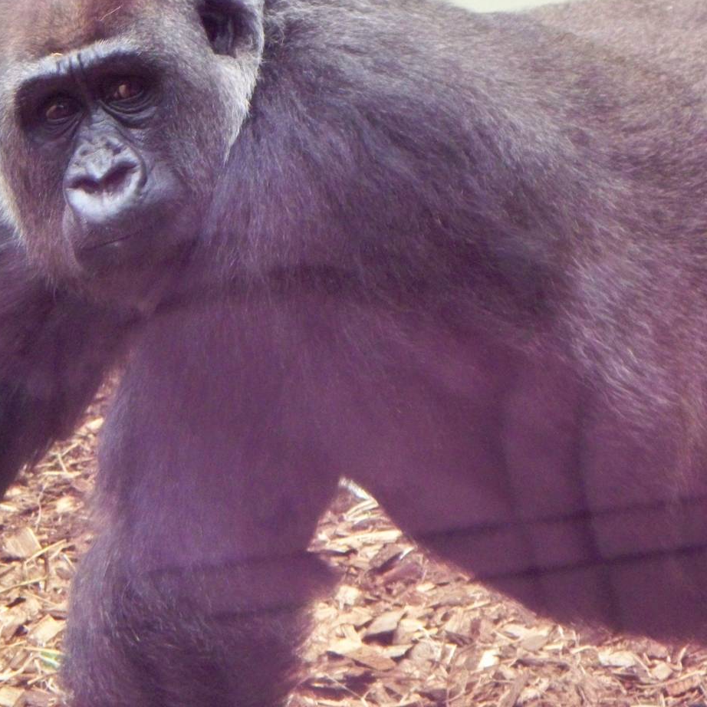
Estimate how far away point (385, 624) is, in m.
6.08
